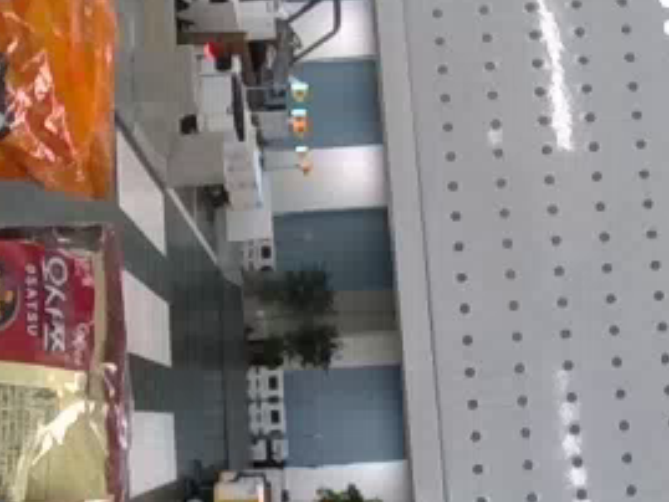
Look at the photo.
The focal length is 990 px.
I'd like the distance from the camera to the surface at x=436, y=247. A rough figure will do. approx. 20 inches
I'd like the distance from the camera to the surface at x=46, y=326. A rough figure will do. approx. 19 inches
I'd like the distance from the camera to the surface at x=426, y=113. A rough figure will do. approx. 20 inches
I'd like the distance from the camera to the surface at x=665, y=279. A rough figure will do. approx. 20 inches
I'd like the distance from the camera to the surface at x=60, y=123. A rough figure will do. approx. 20 inches
